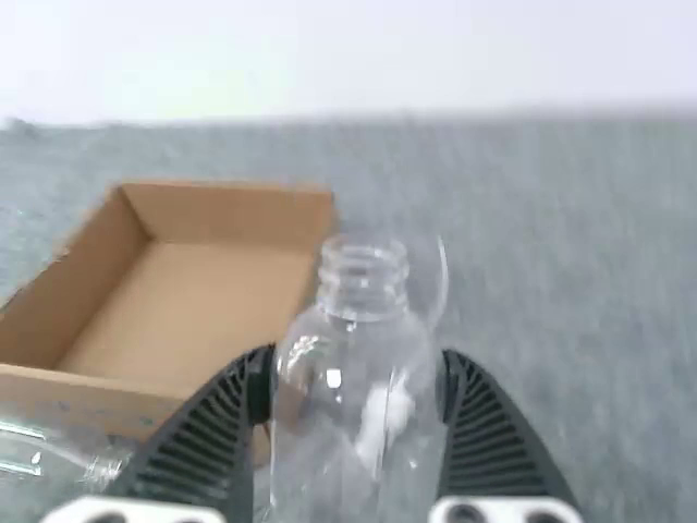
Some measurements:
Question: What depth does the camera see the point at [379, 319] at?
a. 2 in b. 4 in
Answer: b

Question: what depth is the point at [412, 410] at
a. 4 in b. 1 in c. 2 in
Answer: a

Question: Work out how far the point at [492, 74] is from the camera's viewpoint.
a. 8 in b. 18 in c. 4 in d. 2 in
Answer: b

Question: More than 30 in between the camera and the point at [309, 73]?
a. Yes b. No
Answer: b

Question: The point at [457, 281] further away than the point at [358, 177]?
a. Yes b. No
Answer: b

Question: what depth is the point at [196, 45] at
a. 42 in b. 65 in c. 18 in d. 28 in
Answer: c

